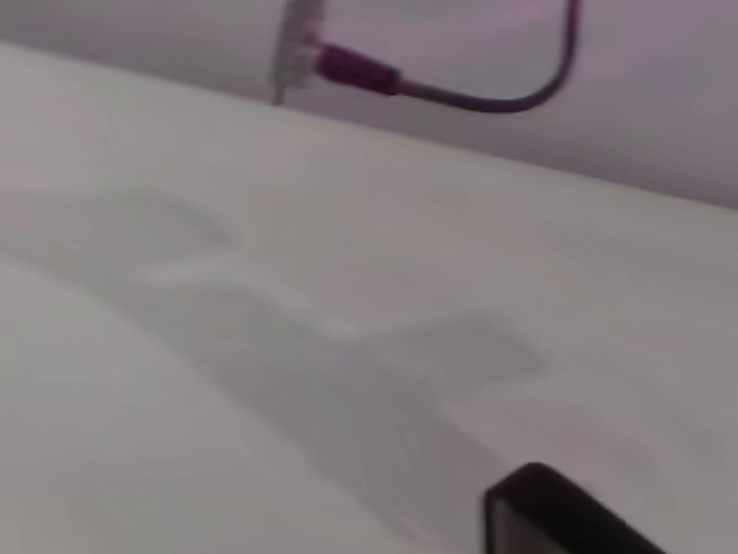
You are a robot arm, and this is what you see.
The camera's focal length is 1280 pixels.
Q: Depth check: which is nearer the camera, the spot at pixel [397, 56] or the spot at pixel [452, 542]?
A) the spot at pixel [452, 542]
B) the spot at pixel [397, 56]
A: A) the spot at pixel [452, 542]
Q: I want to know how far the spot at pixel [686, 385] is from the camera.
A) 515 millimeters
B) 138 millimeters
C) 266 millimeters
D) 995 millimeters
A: A) 515 millimeters
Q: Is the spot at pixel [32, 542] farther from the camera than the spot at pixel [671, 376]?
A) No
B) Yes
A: A) No
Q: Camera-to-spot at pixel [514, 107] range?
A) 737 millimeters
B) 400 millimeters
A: A) 737 millimeters
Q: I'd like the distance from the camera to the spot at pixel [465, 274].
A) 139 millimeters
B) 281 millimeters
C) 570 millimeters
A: C) 570 millimeters
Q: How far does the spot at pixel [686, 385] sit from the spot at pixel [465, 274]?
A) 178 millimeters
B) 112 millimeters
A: B) 112 millimeters
